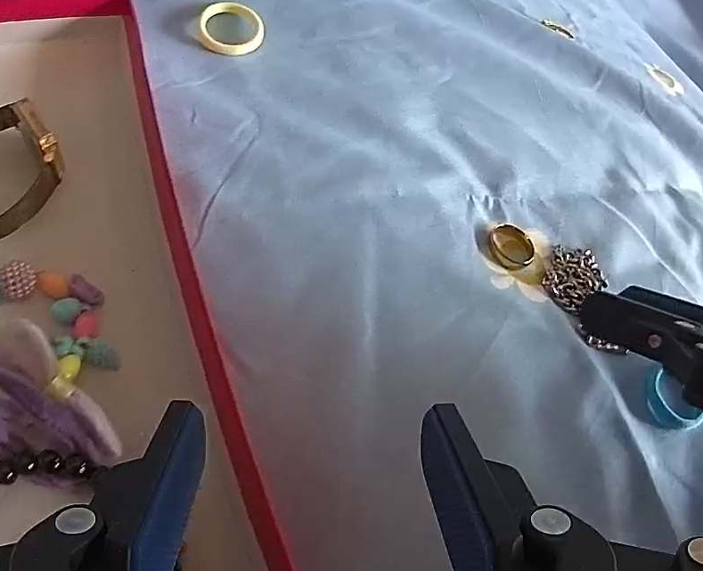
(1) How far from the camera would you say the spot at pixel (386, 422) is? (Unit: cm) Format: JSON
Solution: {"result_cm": 17.3}
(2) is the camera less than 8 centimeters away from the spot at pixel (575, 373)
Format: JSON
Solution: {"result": false}
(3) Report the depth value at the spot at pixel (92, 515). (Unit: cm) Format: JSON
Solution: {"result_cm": 7.3}
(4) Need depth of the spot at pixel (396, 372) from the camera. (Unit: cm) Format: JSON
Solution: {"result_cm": 18.4}
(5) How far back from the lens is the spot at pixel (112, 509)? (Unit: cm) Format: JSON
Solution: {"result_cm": 7.7}
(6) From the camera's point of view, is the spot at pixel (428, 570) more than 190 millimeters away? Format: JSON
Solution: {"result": false}
